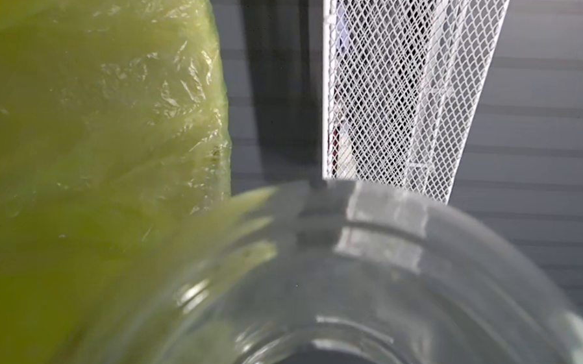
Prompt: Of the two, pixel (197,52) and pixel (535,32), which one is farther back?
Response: pixel (535,32)

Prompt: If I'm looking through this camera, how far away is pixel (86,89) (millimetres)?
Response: 228 mm

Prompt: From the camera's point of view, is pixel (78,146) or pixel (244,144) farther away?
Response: pixel (244,144)

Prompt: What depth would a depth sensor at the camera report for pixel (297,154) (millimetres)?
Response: 522 mm

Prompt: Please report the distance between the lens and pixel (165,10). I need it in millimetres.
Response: 208 mm

